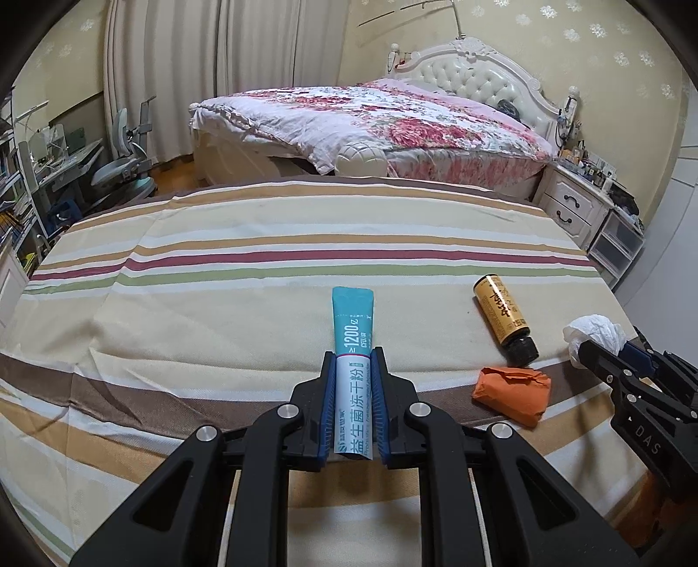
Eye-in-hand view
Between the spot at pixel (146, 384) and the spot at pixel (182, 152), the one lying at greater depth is the spot at pixel (182, 152).
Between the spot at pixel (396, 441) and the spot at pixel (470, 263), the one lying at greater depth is the spot at pixel (470, 263).
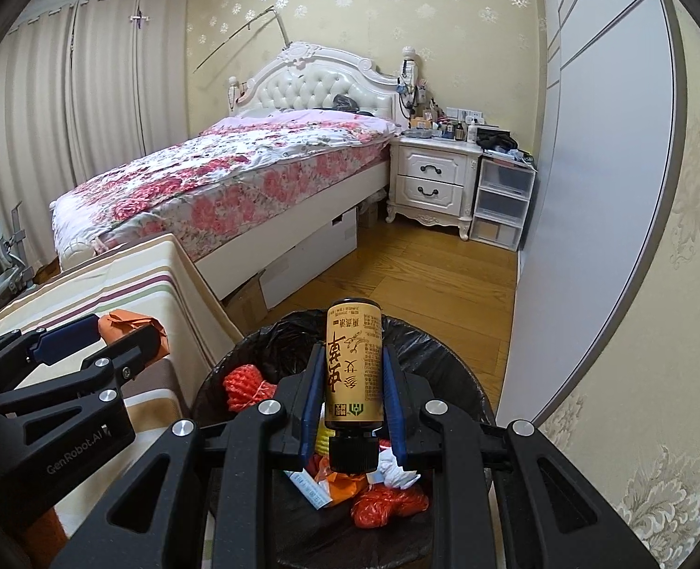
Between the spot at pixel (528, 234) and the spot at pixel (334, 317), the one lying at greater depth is the spot at pixel (528, 234).
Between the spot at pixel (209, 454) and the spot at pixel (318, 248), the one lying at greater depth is the spot at pixel (318, 248).
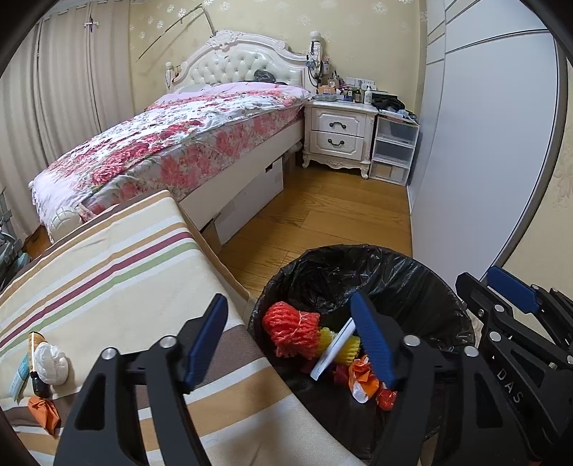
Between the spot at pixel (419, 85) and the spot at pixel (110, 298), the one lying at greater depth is the spot at pixel (419, 85).
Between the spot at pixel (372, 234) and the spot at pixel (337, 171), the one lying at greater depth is the spot at pixel (337, 171).
